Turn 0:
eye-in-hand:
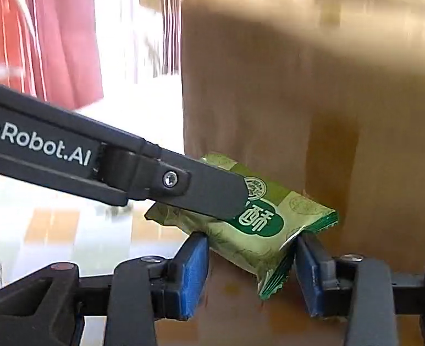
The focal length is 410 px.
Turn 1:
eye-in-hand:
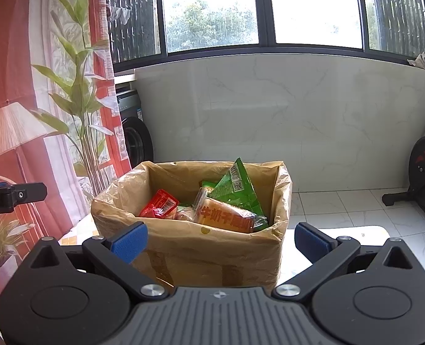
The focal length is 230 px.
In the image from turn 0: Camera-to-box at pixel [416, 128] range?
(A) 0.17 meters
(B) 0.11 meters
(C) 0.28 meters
A
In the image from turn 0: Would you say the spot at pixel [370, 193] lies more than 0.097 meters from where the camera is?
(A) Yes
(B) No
A
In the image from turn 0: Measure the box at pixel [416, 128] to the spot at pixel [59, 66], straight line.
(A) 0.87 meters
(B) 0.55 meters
B
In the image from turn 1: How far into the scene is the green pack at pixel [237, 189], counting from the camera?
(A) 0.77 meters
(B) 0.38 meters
B
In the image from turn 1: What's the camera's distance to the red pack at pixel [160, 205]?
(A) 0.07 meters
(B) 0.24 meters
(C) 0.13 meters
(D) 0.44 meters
D
